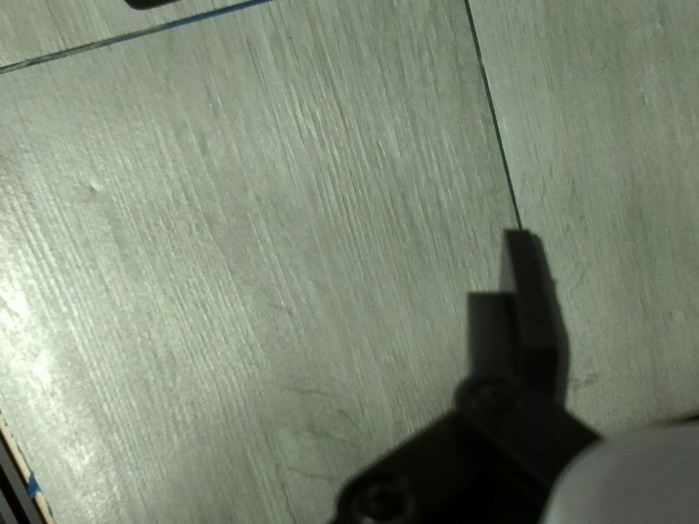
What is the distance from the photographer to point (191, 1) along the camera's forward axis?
373 millimetres

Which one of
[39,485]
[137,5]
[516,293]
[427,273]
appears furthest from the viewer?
[39,485]

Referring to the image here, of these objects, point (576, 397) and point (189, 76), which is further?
point (576, 397)

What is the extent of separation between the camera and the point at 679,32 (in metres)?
0.374

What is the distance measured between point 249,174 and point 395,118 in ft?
0.270

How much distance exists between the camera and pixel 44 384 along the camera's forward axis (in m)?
0.428

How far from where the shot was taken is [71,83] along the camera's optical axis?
1.255 feet

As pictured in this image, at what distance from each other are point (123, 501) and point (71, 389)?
0.249 ft

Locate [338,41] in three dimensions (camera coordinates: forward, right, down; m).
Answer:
(0.377, -0.005, -0.113)

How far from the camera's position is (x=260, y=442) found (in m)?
0.441

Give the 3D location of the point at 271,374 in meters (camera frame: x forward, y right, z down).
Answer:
(0.429, -0.043, 0.064)

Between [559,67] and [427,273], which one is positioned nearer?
[559,67]

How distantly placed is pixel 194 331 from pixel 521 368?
33.0 cm

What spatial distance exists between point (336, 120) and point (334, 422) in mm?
176

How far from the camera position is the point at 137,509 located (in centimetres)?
45.2

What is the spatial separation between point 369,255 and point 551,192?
0.108 metres

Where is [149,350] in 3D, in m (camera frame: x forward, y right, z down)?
(0.424, -0.108, 0.049)

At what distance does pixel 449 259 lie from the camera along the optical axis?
411 mm

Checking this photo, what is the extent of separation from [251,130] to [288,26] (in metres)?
0.056

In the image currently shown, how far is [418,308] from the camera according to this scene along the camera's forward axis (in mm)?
419

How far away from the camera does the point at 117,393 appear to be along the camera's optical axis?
0.430 metres

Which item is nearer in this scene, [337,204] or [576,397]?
[337,204]

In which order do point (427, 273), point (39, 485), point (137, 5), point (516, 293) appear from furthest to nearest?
point (39, 485)
point (427, 273)
point (137, 5)
point (516, 293)
